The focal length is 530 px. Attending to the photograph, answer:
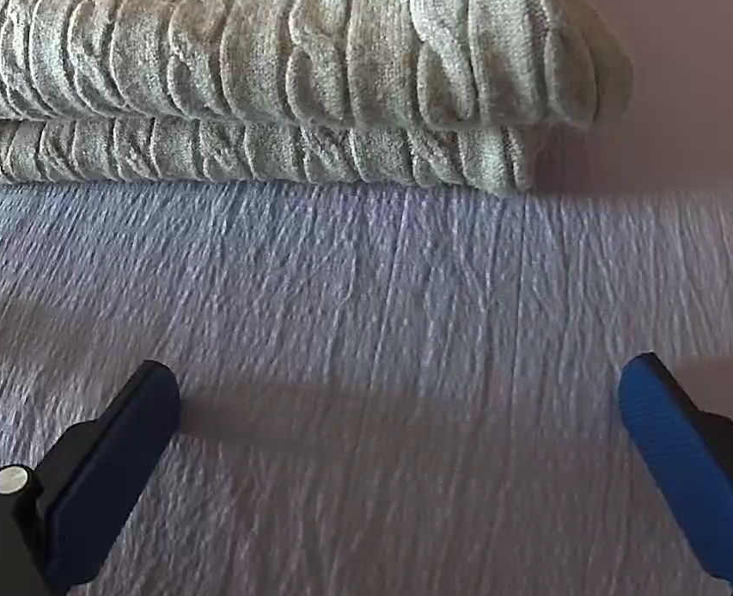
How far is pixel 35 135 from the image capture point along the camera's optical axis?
0.142 metres

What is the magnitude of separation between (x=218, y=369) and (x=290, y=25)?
8.3 cm

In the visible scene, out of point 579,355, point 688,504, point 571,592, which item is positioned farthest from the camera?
point 579,355

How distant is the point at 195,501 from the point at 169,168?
0.090 m

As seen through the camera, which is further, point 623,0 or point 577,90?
point 623,0

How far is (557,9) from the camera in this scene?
9.4 cm

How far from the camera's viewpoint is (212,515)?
116 millimetres

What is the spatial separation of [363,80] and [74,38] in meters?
0.076

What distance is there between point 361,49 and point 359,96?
11 millimetres

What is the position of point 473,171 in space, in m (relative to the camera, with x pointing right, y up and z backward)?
(0.028, 0.033, -0.134)

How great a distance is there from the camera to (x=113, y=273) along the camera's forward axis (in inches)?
5.52

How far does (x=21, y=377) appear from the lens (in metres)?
0.131

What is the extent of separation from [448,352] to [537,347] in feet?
0.071

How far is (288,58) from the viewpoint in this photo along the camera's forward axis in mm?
108

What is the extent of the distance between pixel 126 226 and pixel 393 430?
95mm

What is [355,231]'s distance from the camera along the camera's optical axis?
0.139 m

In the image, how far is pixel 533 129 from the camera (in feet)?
0.403

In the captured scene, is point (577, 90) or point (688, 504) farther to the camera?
point (577, 90)

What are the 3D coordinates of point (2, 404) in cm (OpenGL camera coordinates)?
(-10.7, -3.5, -12.8)

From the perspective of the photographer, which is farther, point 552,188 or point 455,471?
point 552,188

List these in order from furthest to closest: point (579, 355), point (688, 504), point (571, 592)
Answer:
point (579, 355) → point (571, 592) → point (688, 504)

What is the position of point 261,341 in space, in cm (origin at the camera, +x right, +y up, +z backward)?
(-2.6, -1.1, -13.1)

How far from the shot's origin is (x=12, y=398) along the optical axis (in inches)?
5.06
